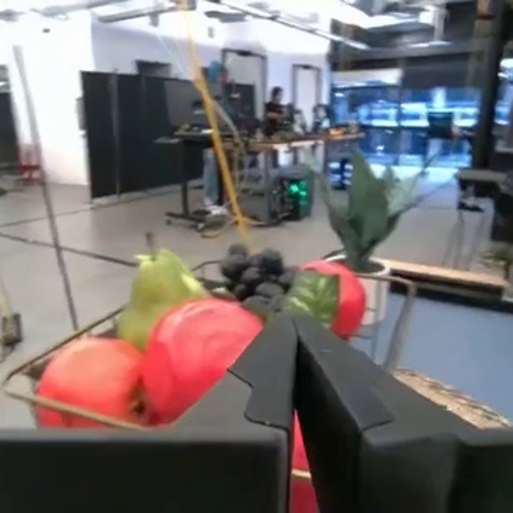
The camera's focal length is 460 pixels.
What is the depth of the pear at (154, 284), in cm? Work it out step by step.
Physical size ~ 6.2 cm
Edge pixels: (120, 314), (183, 260)
Apparent size = sqrt((183 - 120)**2 + (314 - 260)**2) = 83 px
Depth = focal length * physical size / apparent size = 460 * 6.2 / 83 = 34.4 cm
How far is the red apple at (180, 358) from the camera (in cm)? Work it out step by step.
Physical size ~ 7.4 cm
Edge pixels: (145, 393), (236, 303)
Apparent size = sqrt((236 - 145)**2 + (393 - 303)**2) = 128 px
Depth = focal length * physical size / apparent size = 460 * 7.4 / 128 = 26.6 cm
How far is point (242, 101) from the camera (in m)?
5.061
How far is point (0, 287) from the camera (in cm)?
313.7
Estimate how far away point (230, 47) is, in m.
5.343
